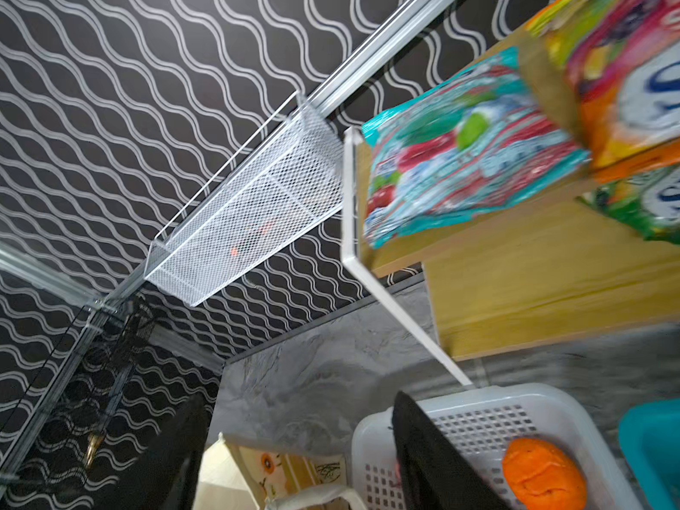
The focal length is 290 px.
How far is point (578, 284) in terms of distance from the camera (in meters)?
0.314

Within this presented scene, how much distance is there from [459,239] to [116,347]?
80.3 cm

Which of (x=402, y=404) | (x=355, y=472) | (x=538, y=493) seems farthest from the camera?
(x=355, y=472)

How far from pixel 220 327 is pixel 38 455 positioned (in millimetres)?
446

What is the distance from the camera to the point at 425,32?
0.379 m

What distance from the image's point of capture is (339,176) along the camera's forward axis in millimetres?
358

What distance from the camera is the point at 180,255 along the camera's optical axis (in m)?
0.426

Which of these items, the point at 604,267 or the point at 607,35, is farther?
the point at 604,267

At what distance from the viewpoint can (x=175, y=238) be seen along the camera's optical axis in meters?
0.500

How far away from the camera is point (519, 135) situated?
187mm

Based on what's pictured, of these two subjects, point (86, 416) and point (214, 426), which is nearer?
point (86, 416)

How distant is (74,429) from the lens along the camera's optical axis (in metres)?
0.584

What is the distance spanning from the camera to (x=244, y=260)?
44.5cm

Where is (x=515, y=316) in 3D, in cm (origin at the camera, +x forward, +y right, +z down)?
(33.1, 17.7, 5.9)

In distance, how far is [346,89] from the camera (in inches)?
14.86

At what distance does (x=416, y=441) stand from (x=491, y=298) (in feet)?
1.003

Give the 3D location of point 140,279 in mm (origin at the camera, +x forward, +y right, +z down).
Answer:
(620, -473, 53)

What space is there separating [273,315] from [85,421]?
0.495m

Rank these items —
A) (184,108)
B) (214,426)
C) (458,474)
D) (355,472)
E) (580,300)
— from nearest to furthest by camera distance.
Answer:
(458,474), (580,300), (355,472), (184,108), (214,426)

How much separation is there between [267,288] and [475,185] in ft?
1.976

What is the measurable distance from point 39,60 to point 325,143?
451 mm

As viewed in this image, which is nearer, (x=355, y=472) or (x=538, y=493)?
(x=538, y=493)

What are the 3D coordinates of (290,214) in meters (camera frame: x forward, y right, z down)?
(0.387, -0.070, -0.052)
